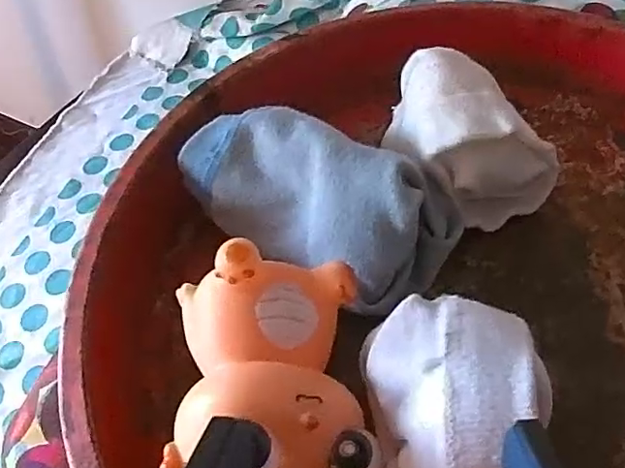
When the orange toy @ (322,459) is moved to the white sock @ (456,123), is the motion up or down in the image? up
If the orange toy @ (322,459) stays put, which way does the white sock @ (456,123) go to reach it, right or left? left
